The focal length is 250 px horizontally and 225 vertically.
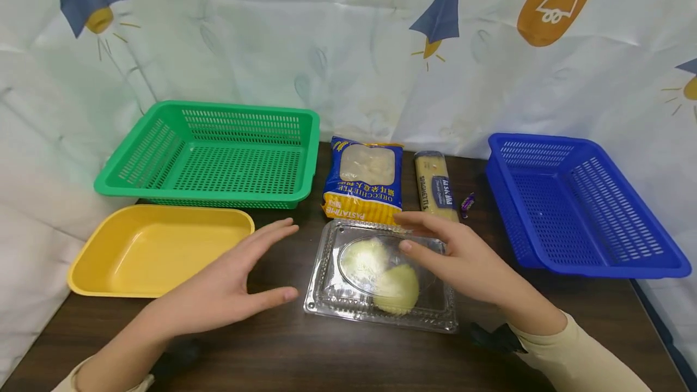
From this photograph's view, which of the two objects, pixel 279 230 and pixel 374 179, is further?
pixel 374 179

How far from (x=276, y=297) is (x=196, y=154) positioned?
1.543 ft

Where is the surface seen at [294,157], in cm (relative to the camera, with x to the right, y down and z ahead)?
(-15.7, -10.5, 61.4)

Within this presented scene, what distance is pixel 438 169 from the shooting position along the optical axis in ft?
1.971

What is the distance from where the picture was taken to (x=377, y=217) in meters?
0.507

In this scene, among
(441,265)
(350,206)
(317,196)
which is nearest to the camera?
(441,265)

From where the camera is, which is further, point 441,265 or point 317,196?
point 317,196

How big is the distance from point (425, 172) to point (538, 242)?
0.267 meters

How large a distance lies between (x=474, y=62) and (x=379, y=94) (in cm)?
19.4

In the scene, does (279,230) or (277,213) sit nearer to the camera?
(279,230)

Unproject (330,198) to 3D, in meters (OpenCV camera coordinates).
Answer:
(-0.055, 0.004, 0.499)

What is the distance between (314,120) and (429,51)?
260 millimetres

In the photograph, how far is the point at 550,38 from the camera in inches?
15.67

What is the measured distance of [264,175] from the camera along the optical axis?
574 millimetres

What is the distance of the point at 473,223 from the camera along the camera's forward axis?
557 mm

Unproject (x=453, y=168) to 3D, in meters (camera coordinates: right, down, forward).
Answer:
(0.257, -0.083, 0.687)

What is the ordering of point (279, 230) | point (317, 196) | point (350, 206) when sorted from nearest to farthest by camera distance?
point (279, 230) → point (350, 206) → point (317, 196)

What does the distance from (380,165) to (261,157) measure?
28.3 cm

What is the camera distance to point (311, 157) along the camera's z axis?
19.03 inches

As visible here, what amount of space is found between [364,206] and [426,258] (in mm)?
225

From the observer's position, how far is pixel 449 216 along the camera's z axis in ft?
1.730

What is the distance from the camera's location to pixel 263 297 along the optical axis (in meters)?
0.287

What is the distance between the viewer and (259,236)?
12.35 inches
